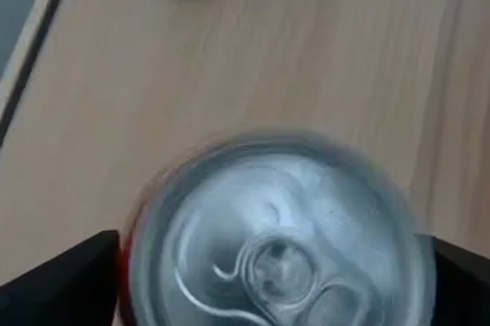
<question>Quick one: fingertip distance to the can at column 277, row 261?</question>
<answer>Around 2.6 centimetres.</answer>
